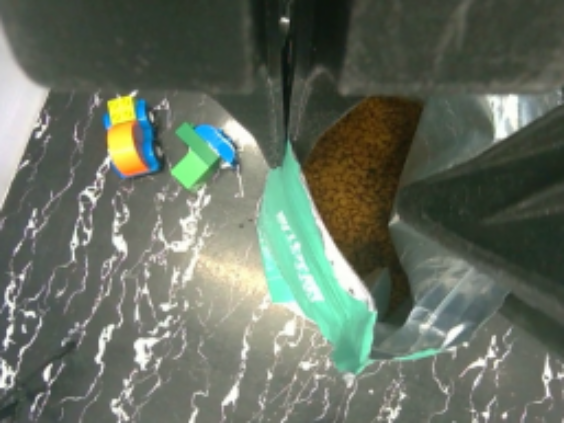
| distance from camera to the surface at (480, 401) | 45.9 centimetres. |
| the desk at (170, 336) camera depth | 49.5 centimetres. |
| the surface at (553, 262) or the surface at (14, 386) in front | The surface at (553, 262). |
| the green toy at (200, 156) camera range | 48.1 centimetres. |
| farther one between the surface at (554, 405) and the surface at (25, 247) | The surface at (25, 247). |
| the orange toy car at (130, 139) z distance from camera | 46.7 centimetres. |
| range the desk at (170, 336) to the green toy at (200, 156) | 22.9 centimetres. |
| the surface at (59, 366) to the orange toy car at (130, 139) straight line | 30.8 centimetres. |
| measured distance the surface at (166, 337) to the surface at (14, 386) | 21.4 centimetres. |
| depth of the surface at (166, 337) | 49.5 centimetres. |
